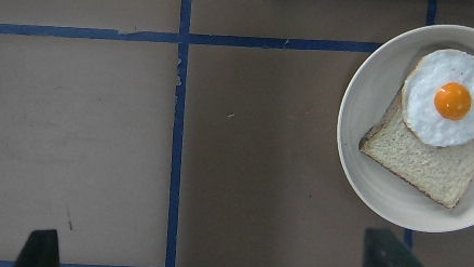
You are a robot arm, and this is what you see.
Please estimate how far the fried egg lies ahead of the gripper tips along its pointing axis.
1) 16.4 cm 2) 30.7 cm
2
Looking at the image, is the fried egg situated on the gripper's left or right?
1) right 2) left
1
In the approach direction, what's the distance between the fingertips and the plate at <375, 84>?
1) 63.3 cm 2) 33.2 cm
2
